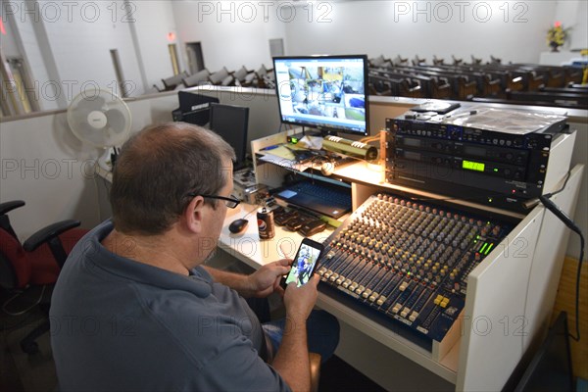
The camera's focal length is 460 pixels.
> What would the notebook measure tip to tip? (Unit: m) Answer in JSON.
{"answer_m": 0.31}
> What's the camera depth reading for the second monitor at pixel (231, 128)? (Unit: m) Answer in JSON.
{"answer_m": 2.29}
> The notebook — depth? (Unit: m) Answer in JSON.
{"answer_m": 1.87}
